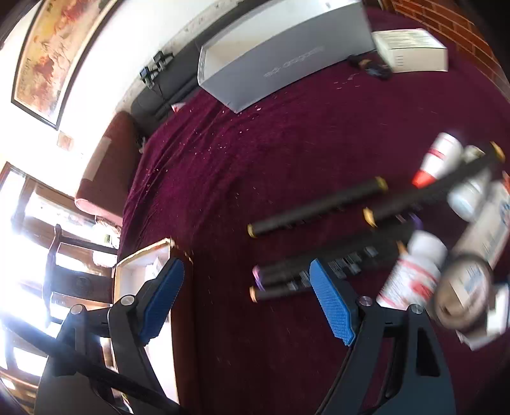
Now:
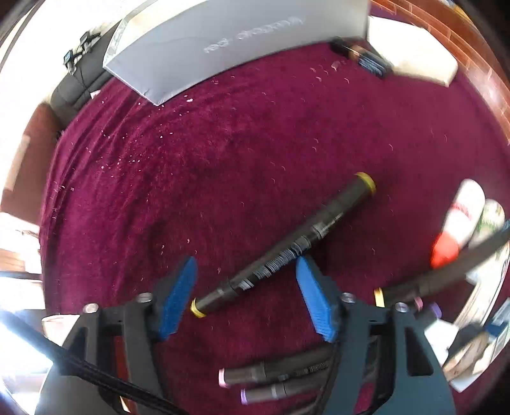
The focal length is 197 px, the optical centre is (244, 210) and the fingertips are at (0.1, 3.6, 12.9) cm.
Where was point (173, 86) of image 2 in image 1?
[247, 100]
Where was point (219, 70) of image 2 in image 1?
[276, 88]
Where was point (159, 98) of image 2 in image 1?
[238, 108]
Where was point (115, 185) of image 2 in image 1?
[206, 163]
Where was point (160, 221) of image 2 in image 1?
[238, 179]
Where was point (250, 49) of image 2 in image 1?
[294, 73]
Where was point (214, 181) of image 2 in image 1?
[272, 154]
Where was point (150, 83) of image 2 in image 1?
[232, 98]
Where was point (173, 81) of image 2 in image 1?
[247, 96]
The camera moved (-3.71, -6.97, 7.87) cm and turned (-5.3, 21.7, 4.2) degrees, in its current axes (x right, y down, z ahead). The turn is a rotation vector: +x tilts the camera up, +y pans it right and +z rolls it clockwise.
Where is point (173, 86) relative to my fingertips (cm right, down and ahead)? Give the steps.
Match in image 1: (247, 100)
Lens distortion: too large to triangulate
Depth by eye: about 17.9 cm
Right of the camera: about -8.0 cm
Down from the camera: about -13.8 cm
From the fingertips = (right, down, depth) - fingertips = (-8.0, -13.8, 17.9) - (0.1, 3.6, 12.9) = (-8.1, -17.4, 5.0) cm
Between the fingers? no
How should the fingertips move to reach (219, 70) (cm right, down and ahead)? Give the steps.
Match in image 1: (276, 88)
Lens distortion: too large to triangulate
Depth by eye: about 17.6 cm
Right of the camera: about -2.8 cm
Down from the camera: about -15.4 cm
From the fingertips = (right, down, depth) - fingertips = (-2.8, -15.4, 17.6) - (0.1, 3.6, 12.9) = (-2.9, -19.0, 4.7) cm
Between the fingers? no
